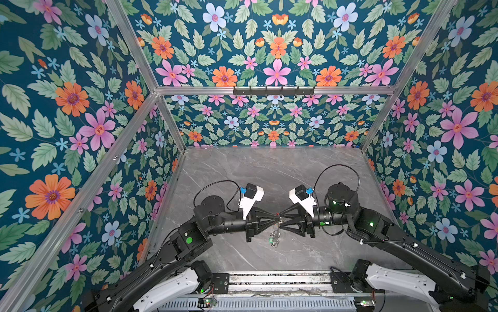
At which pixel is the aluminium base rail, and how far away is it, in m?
(302, 291), 0.737 m
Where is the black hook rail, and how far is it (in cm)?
(265, 91), 94.1 cm
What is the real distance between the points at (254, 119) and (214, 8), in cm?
53.1
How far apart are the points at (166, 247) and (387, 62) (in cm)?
111.3
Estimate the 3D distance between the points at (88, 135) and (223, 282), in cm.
70.8
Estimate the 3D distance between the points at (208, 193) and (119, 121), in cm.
50.4
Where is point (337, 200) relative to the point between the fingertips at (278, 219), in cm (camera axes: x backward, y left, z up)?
8.0, -14.0, 7.0
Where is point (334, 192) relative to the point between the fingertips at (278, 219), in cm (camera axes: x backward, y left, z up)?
5.9, -14.1, 8.6
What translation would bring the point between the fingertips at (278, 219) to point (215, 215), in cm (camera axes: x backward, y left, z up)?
10.6, 15.9, 3.9
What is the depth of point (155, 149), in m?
0.995
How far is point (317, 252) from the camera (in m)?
0.837
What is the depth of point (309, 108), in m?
1.052
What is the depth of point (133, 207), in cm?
83.5
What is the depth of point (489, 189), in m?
0.578
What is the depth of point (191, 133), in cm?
118.4
